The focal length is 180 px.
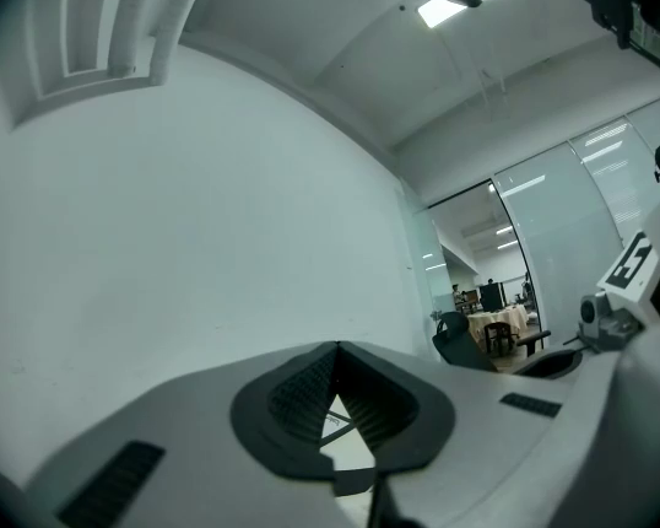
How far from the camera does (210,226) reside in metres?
0.511

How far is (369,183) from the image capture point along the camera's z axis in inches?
51.44

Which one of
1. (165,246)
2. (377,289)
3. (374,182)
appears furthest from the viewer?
(374,182)

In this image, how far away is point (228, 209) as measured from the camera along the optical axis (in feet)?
1.847

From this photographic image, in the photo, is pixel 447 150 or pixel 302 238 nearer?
pixel 302 238

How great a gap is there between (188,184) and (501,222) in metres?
6.193

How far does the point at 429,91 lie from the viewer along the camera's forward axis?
1.485m

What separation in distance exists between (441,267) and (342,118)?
1862mm

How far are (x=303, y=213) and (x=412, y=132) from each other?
2375mm

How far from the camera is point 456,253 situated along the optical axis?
3.594 m

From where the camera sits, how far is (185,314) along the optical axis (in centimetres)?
41.1

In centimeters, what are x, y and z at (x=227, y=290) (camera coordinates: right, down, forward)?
(-30.1, 8.0, 50.6)

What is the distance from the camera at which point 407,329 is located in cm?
109.9

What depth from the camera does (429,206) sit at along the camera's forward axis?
203.8cm

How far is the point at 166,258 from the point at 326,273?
57.0 centimetres

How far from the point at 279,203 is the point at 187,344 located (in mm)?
577

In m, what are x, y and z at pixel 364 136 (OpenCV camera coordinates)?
(0.400, -1.473, 1.851)

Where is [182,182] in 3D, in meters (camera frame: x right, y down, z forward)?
(-0.471, -0.252, 0.467)

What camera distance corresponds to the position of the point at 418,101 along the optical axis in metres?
1.633

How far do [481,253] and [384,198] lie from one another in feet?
16.561

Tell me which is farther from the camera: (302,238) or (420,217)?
(420,217)

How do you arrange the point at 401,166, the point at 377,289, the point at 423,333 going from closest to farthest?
the point at 377,289 < the point at 423,333 < the point at 401,166

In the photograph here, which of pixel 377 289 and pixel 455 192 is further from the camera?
pixel 455 192
